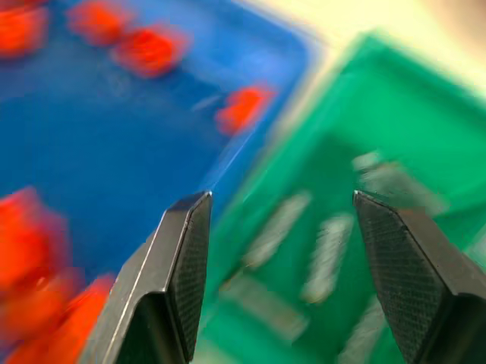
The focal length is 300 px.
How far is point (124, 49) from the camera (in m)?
0.209
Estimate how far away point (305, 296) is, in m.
0.169
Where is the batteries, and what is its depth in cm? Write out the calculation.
Location: (328, 256)
Edge pixels: (313, 303), (340, 213)
Size in the image = sqrt((340 - 313)^2 + (303 - 213)^2) = 94 px
True size ≈ 5.6 cm
Distance = focal length * true size / size in the image = 300 * 5.6 / 94 = 17.9 cm
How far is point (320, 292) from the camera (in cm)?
17.1
